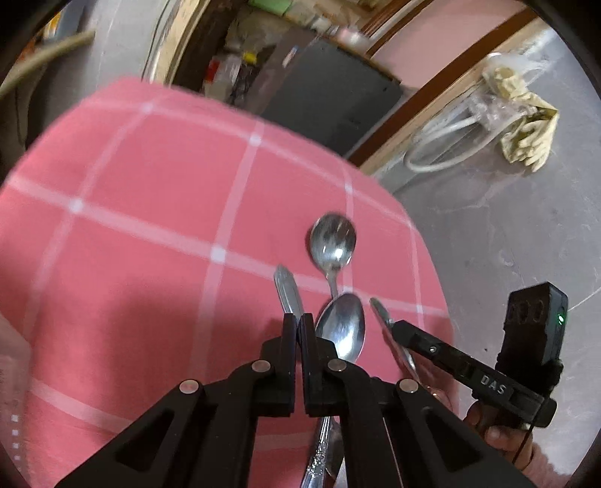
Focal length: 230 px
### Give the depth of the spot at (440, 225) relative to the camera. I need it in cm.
Approx. 60 cm

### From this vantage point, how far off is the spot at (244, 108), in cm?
Approx. 105 cm

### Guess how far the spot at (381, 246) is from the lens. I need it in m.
Approx. 0.22 m

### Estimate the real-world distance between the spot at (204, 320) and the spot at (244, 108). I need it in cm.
Approx. 131 cm

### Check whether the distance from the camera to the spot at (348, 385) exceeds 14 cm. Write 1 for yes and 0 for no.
0

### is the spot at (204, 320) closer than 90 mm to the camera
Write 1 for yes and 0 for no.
0

